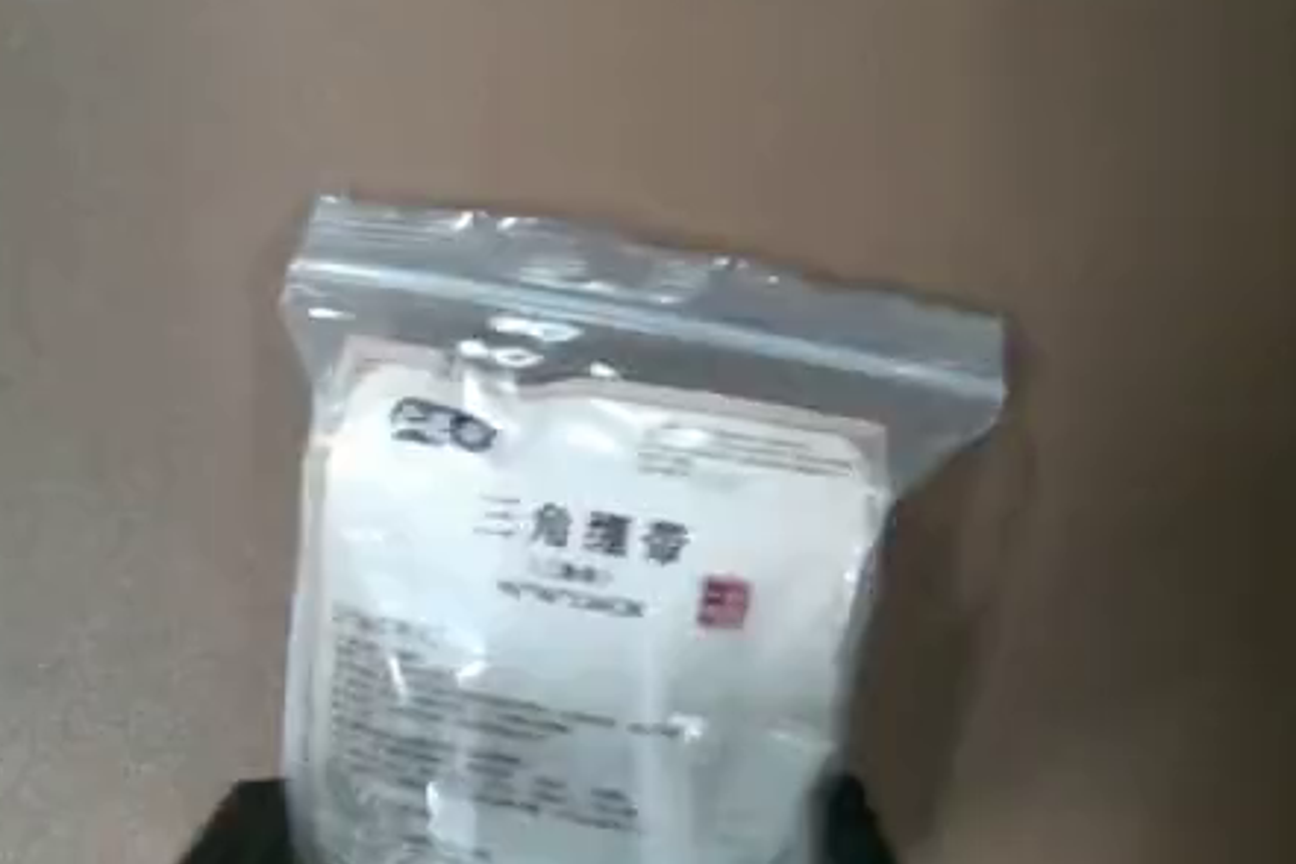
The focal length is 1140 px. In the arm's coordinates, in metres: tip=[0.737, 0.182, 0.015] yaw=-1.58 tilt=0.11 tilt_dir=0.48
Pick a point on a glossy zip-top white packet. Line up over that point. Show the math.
Glossy zip-top white packet: at (589, 700)
Spot straight below the gripper: (555, 808)
Error right in the image ≈ 0.007 m
Error up in the image ≈ 0.021 m
Image right, in the arm's axes = (cos(yaw), sin(yaw)) = (cos(-1.58), sin(-1.58)) = (-0.009, -1.000)
Image up, in the arm's axes = (-sin(yaw), cos(yaw)) = (1.000, -0.009)
Move = error right × image right + error up × image up = 0.007 × (-0.009, -1.000) + 0.021 × (1.000, -0.009) = (0.021, -0.007) m
Target = tip + move = (0.737, 0.182) + (0.021, -0.007) = (0.758, 0.175) m
Distance to move = √(0.021² + (-0.007)²) = 0.022 m
Already lined up (within 0.02 m)? 0.022 ≥ 0.02, so no
